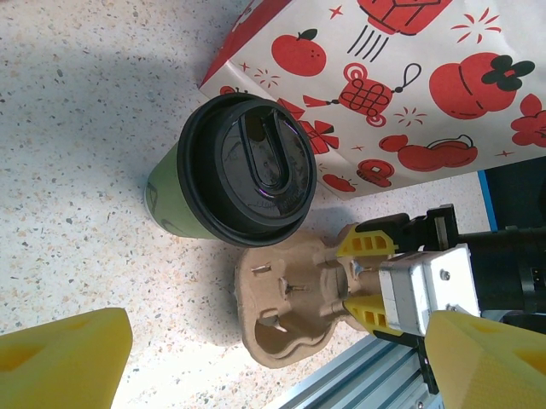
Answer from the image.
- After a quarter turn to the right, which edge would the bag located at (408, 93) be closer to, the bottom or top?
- Bottom
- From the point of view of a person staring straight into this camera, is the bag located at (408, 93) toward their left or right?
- Left
